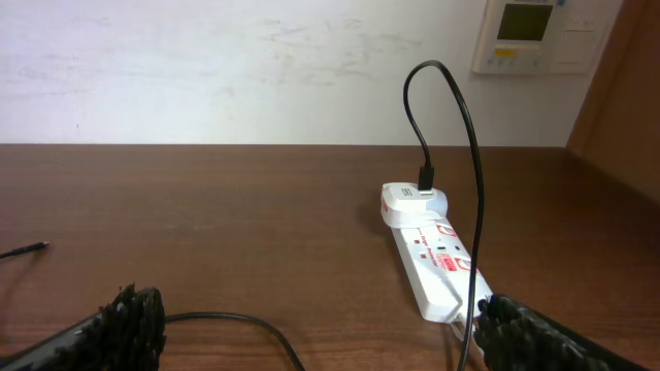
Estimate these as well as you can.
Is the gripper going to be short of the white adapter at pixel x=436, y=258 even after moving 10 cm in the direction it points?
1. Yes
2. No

1

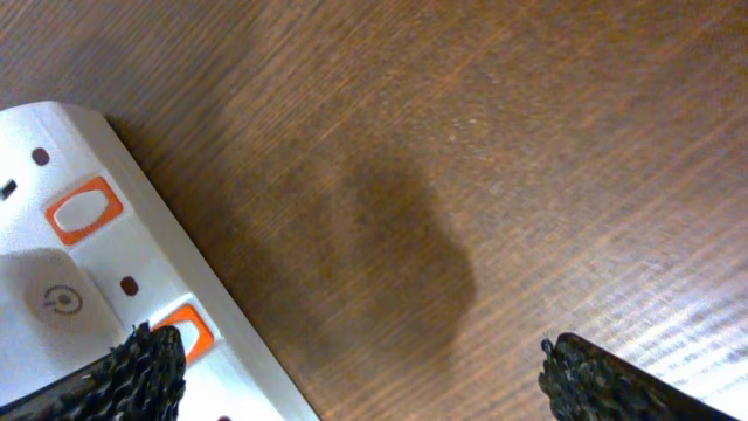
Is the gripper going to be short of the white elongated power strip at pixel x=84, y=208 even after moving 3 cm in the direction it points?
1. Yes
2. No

1

